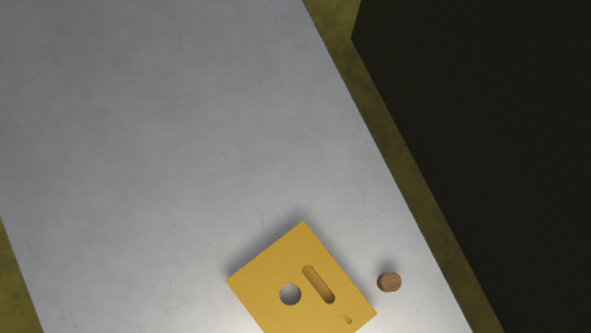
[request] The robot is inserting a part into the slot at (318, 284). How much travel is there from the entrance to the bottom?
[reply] 21 mm
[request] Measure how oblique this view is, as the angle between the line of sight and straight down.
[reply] 14 deg
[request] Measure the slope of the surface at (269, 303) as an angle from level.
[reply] 0 deg
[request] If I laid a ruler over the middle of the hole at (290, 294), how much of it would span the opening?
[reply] 31 mm
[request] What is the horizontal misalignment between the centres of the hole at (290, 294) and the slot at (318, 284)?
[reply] 42 mm
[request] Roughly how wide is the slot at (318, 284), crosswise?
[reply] 16 mm
